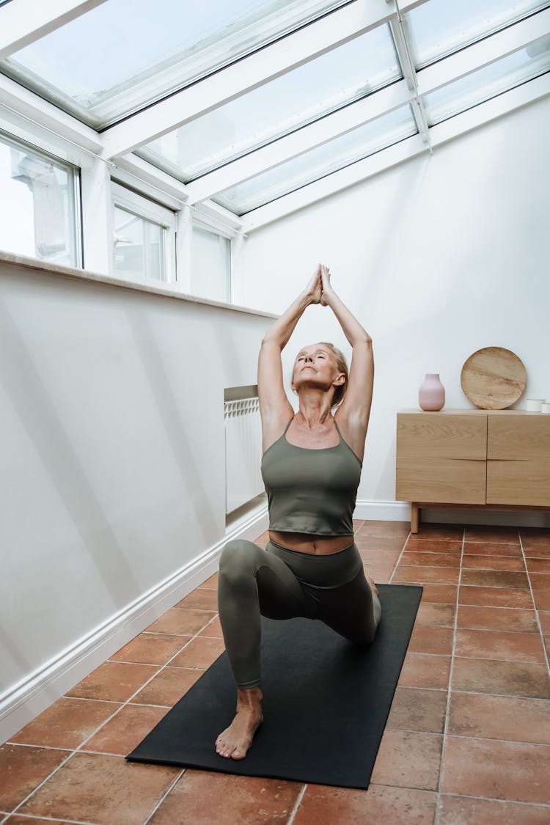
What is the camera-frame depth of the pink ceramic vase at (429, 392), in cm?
459.4
